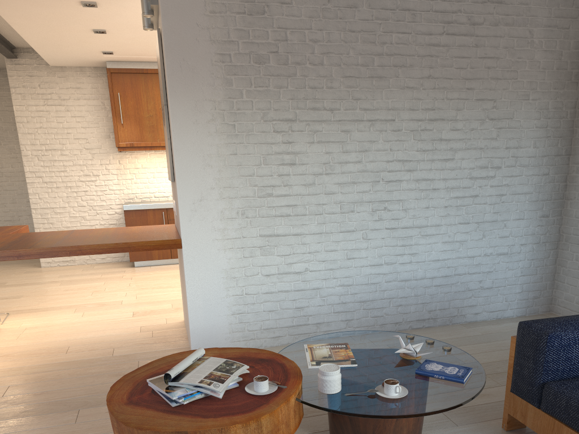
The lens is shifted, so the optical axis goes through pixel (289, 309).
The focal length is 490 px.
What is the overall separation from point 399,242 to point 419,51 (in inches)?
55.7

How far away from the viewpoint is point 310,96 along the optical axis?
3536 mm

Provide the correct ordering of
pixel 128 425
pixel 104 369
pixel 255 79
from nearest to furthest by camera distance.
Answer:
1. pixel 128 425
2. pixel 255 79
3. pixel 104 369

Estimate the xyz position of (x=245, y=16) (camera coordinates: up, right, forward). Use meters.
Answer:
(1.95, -0.29, 3.29)

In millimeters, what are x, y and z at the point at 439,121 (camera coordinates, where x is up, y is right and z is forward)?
(1462, 1169, 3838)

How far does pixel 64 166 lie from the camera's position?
7222 mm

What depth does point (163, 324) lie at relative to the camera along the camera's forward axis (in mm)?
4646

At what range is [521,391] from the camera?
2474 millimetres

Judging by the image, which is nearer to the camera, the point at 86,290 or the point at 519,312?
the point at 519,312

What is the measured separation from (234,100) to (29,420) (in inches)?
96.6

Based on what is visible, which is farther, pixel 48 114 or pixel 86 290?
pixel 48 114

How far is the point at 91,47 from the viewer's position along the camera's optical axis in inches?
232

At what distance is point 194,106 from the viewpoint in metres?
3.35

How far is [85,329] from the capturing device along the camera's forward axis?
4549mm

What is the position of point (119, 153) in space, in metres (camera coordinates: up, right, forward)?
(2.32, -2.54, 7.37)

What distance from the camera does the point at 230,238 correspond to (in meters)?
3.66

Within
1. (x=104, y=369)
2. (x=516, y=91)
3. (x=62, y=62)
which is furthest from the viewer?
(x=62, y=62)

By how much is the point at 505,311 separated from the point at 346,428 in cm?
268

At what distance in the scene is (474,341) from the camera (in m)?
3.96

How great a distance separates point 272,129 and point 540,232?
2.56m

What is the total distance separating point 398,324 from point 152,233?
2167 millimetres

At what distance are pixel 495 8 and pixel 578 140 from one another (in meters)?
1.30

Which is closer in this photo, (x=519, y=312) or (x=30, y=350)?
(x=30, y=350)
